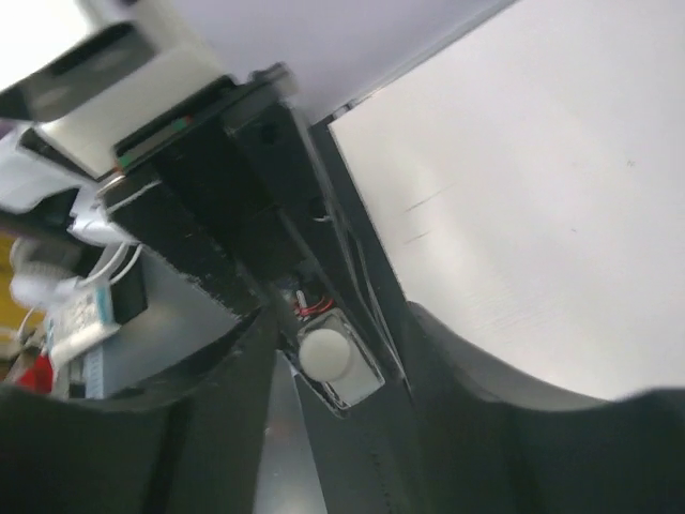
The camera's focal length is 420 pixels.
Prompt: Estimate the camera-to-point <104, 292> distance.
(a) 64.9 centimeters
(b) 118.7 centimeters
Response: a

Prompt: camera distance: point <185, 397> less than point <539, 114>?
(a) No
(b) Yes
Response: b

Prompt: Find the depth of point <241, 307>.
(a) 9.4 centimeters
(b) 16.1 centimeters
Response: b

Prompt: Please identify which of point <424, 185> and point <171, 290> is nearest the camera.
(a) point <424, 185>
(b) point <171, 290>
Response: a

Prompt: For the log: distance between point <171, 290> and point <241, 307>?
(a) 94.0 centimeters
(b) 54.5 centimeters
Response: b

